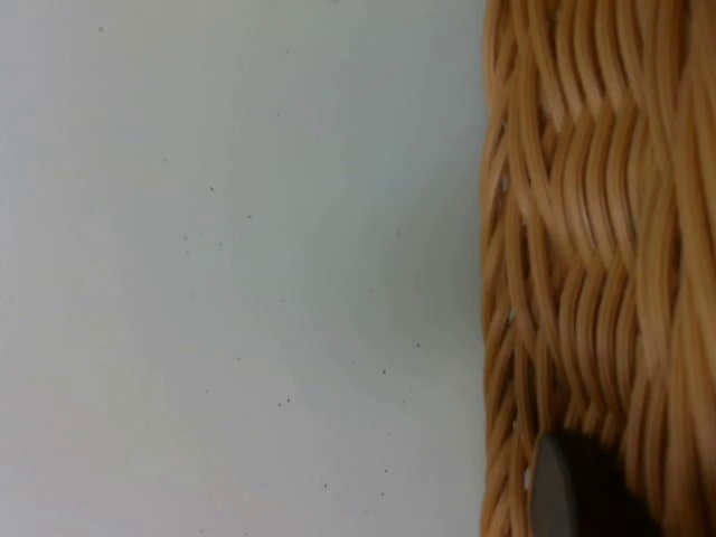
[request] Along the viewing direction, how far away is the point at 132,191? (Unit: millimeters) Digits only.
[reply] 167
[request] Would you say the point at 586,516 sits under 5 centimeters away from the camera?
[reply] Nope
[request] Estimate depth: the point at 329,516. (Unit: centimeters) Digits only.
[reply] 20.3
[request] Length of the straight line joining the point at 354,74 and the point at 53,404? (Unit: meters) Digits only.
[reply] 0.114
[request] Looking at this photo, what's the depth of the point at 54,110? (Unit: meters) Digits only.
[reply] 0.157
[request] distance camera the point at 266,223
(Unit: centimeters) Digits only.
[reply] 18.5
